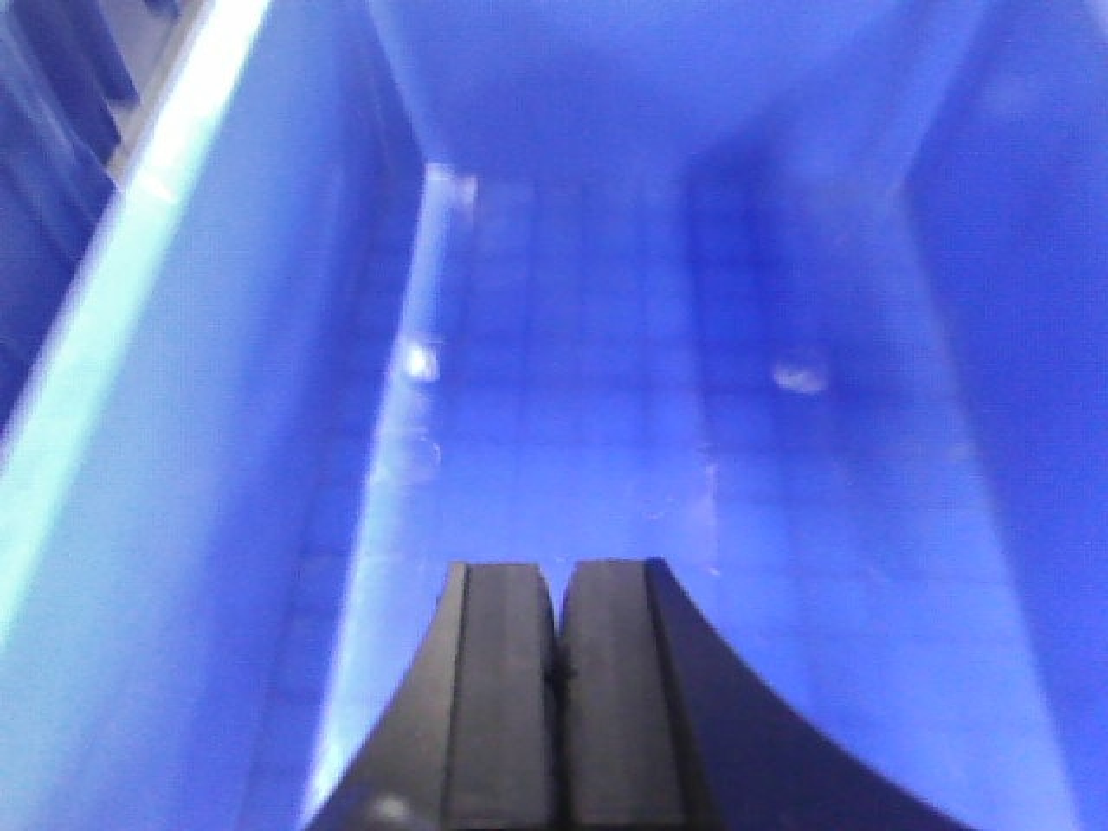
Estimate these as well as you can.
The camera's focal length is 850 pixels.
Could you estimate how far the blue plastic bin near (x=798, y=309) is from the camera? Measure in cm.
Approx. 46.9 centimetres.
